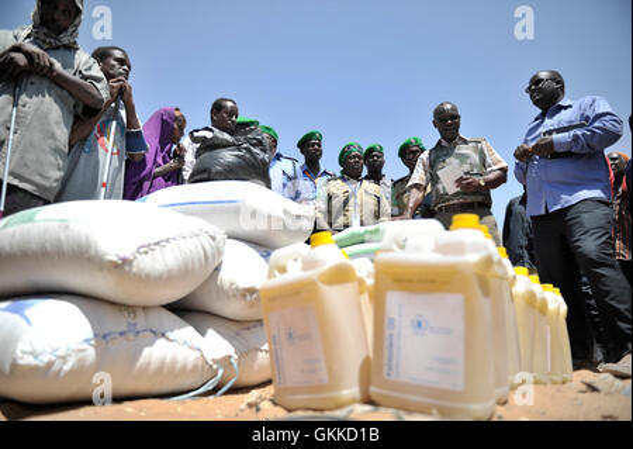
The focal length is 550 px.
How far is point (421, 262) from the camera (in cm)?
164.6
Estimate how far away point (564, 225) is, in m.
2.94
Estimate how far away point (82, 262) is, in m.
1.99
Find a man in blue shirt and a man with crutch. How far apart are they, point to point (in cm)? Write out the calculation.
Man in blue shirt: at (574, 211), depth ~ 288.3 cm
Man with crutch: at (104, 137), depth ~ 300.2 cm
Offset across the image ~ 255.8 cm
Depth offset = 300.2 - 288.3 = 11.9 cm
Straight-line distance = sqrt(offset across the image**2 + depth offset**2) = sqrt(255.8**2 + 11.9**2) = 256.1 cm
